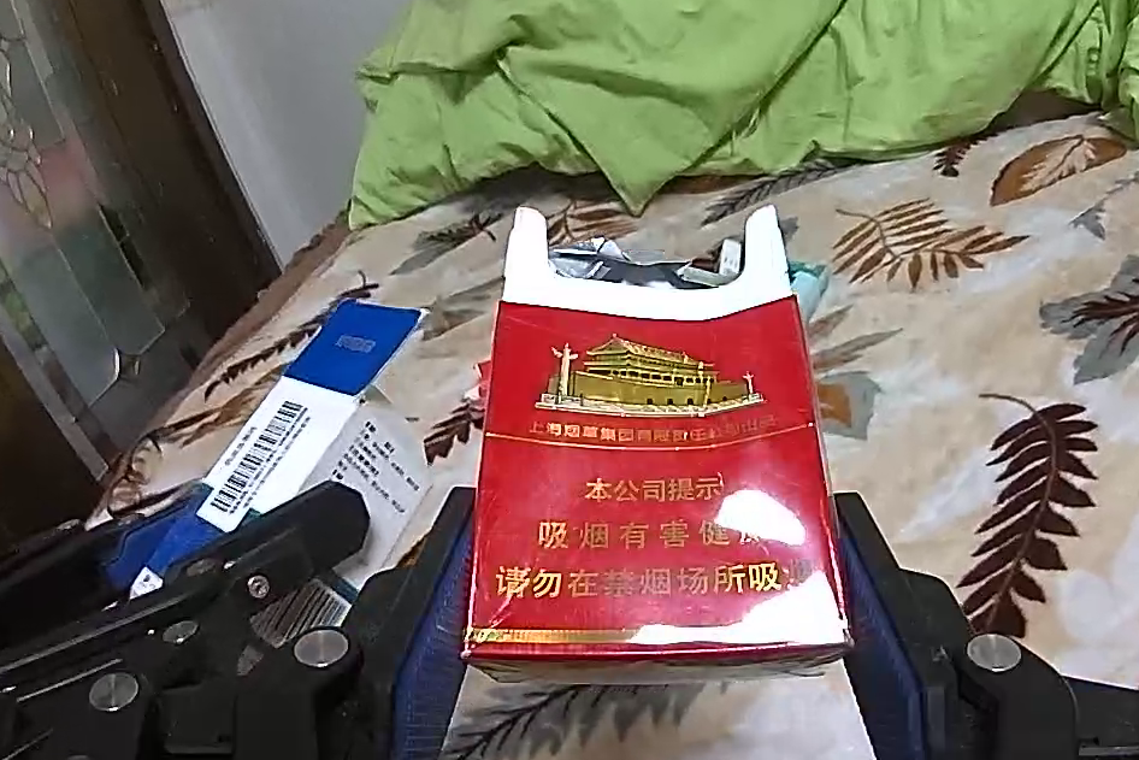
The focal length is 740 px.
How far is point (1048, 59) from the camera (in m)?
0.671
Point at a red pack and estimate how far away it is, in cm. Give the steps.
Location: (654, 479)
Edge pixels: (482, 444), (822, 441)
Size in the image = √((822 - 482)² + (444 - 441)²) = 340 px
Actual size ≈ 5.3 cm
Depth = focal length × actual size / size in the image = 740 × 5.3 / 340 = 11.5 cm
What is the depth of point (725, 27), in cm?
74.2
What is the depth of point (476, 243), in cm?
80.0
